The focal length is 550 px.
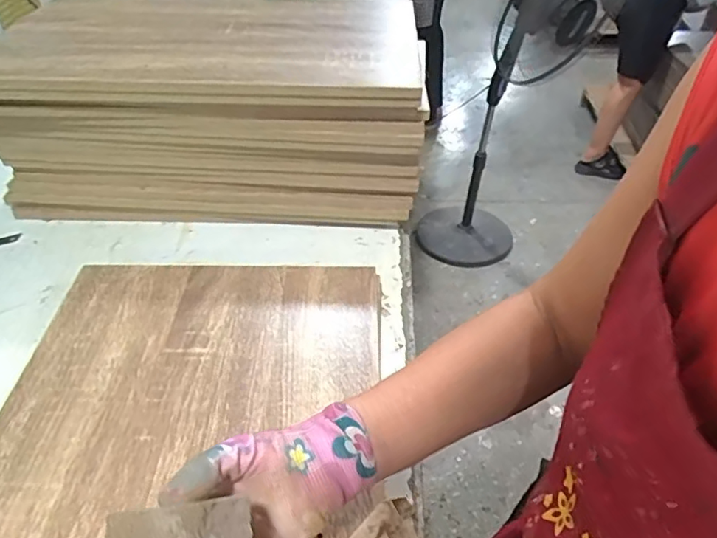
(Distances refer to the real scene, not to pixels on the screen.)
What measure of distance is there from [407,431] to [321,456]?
2.55 inches

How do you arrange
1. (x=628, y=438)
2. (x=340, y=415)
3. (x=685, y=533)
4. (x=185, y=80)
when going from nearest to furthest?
(x=685, y=533) < (x=628, y=438) < (x=340, y=415) < (x=185, y=80)

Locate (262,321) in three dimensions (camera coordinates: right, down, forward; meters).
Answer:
(-0.103, 0.057, 0.591)

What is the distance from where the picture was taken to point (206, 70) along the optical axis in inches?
26.57

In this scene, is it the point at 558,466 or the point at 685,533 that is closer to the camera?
the point at 685,533

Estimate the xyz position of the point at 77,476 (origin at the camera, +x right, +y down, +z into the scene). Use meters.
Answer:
(-0.233, 0.172, 0.447)

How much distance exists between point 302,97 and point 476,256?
1.642 meters

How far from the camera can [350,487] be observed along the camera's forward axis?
35.5cm

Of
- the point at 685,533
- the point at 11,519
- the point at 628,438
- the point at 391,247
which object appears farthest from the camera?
the point at 391,247

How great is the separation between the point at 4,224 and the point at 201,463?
2.171ft

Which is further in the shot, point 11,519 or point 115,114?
point 115,114

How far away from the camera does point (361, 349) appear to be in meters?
0.562

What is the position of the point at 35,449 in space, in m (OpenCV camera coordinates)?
(-0.279, 0.156, 0.467)

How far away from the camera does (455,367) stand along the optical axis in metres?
0.384

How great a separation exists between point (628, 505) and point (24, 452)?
468mm

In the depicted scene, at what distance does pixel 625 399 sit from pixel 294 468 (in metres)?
0.192

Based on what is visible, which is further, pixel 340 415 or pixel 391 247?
pixel 391 247

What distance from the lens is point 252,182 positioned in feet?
2.487

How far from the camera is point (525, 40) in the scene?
1.659 m

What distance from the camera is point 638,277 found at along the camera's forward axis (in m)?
0.263

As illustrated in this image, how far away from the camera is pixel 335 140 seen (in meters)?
0.712

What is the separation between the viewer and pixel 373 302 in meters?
0.617

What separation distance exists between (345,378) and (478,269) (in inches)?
65.68
